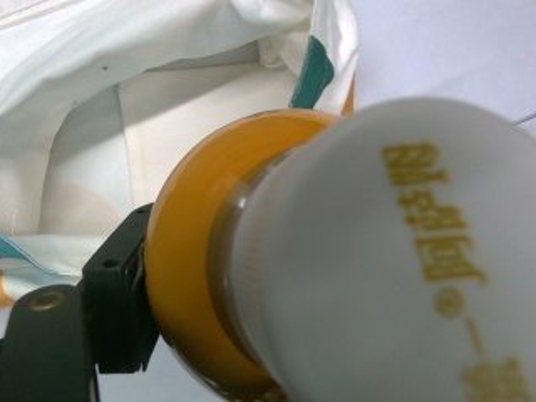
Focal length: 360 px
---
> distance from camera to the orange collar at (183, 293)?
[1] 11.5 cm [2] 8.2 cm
2
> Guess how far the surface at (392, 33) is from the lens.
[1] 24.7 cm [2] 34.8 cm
2
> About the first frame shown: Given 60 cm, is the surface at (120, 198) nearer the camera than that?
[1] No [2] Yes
2
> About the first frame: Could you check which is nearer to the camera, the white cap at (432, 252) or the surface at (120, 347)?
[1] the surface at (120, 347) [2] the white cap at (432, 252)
2
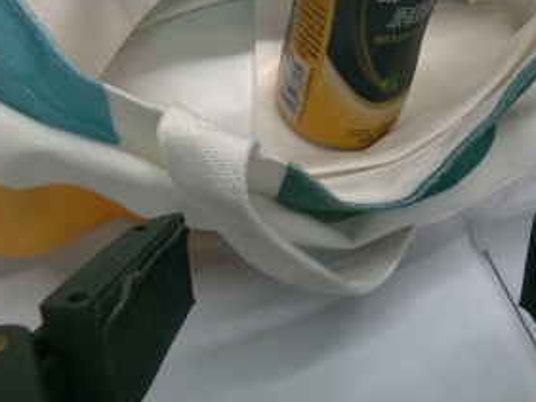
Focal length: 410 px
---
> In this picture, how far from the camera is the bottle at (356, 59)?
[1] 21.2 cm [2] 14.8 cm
2
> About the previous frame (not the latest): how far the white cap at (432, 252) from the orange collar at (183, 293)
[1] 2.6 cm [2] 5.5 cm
2
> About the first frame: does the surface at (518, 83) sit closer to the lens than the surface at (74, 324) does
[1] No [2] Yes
1
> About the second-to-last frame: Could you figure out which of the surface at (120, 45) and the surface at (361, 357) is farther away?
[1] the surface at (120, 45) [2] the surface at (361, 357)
1
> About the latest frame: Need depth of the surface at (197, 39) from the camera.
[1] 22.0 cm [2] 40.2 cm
1
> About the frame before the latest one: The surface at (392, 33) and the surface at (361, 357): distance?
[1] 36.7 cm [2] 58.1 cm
1
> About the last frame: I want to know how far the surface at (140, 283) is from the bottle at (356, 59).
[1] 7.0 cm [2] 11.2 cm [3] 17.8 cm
2
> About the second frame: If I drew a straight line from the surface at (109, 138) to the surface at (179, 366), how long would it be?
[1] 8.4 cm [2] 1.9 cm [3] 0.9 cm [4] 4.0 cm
1
